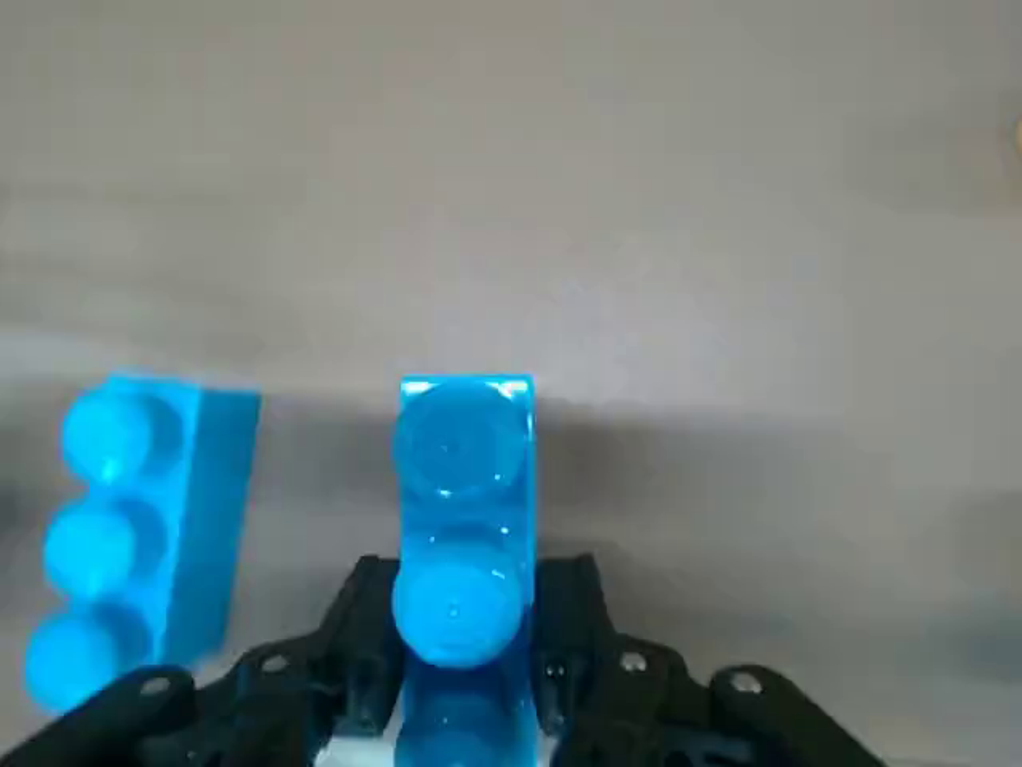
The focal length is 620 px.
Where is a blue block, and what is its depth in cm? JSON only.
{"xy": [139, 555], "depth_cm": 17.2}
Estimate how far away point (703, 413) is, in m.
0.209
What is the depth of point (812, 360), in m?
0.208
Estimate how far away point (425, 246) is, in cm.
21.8
